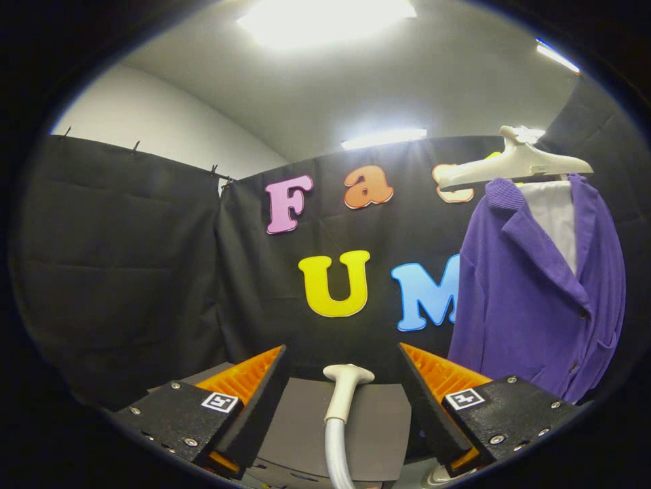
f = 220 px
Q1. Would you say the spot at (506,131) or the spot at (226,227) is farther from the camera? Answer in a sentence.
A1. Of the two, the spot at (506,131) and the spot at (226,227), the farther is the spot at (226,227).

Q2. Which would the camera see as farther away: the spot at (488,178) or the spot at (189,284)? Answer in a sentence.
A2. Ranking the spot at (488,178) and the spot at (189,284) by depth, the farther comes out as the spot at (189,284).

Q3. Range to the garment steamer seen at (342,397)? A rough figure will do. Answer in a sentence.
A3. In this image, the depth of the garment steamer seen at (342,397) is roughly 29 centimeters.

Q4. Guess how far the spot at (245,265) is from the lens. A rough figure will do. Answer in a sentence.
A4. In camera coordinates, the spot at (245,265) has a depth of 105 centimeters.

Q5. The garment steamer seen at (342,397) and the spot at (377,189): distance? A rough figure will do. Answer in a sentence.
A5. A string stretched from the garment steamer seen at (342,397) to the spot at (377,189) would measure 95 centimeters.

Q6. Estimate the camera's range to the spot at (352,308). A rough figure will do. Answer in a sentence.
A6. In this image, the depth of the spot at (352,308) is roughly 87 centimeters.

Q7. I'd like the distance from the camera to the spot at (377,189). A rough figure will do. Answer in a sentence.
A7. The camera is separated from the spot at (377,189) by 100 centimeters.

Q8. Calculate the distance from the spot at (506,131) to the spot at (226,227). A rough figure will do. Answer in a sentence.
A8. Measured point to point, the spot at (506,131) and the spot at (226,227) are 126 centimeters apart.

